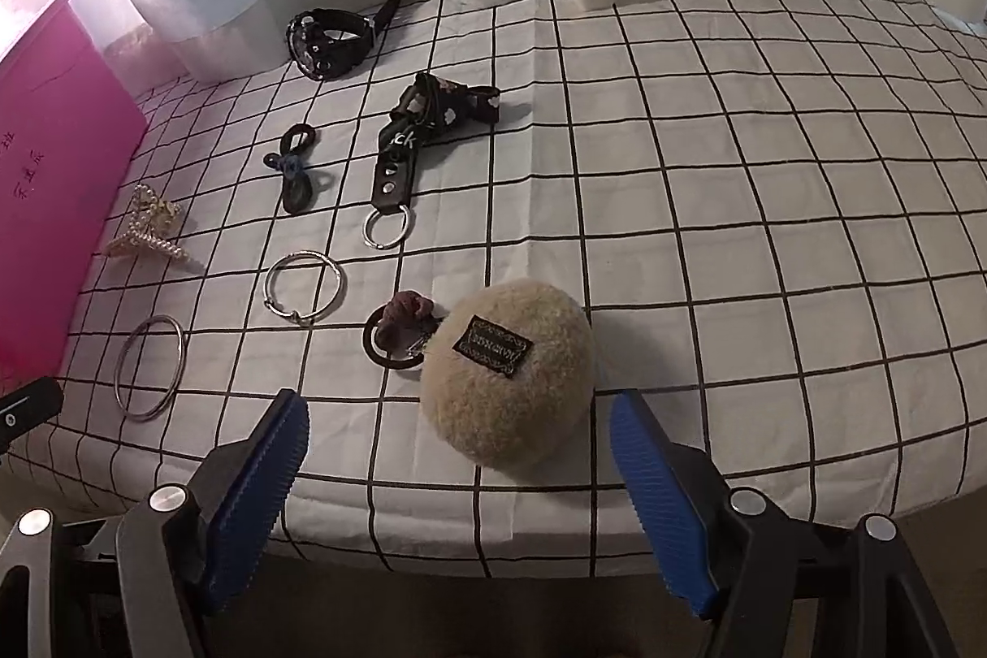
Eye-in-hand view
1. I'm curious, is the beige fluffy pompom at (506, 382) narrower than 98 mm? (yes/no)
yes
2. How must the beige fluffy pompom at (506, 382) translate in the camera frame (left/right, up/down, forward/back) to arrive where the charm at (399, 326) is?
left 44 mm; up 14 mm; forward 60 mm
